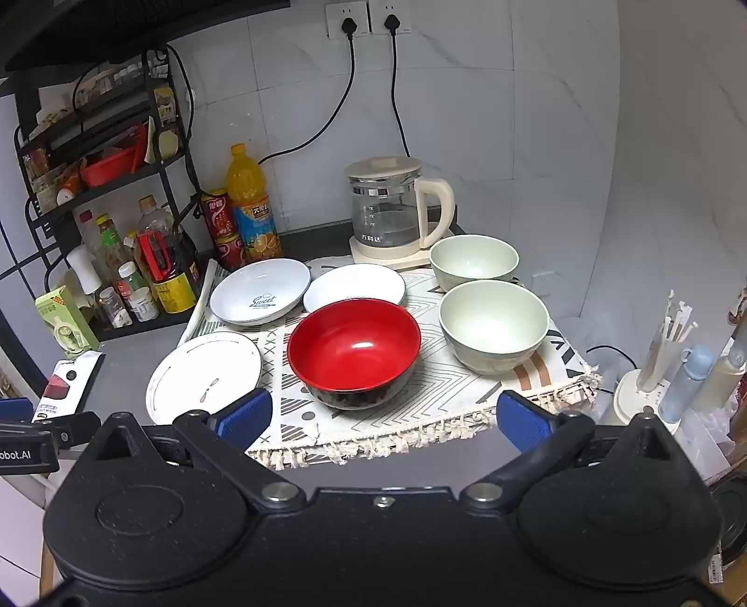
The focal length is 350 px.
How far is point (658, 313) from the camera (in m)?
0.809
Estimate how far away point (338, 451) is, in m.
0.419
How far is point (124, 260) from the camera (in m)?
0.592
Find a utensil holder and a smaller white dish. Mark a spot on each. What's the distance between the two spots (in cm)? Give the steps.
Utensil holder: pixel (654, 374), depth ≈ 63.5 cm
Smaller white dish: pixel (354, 286), depth ≈ 65.0 cm
Difference across the image ≈ 73.2 cm
Depth difference = 65.0 − 63.5 = 1.5 cm
Total distance = √(difference across the image² + depth difference²) = √(73.2² + 1.5²) = 73.2 cm
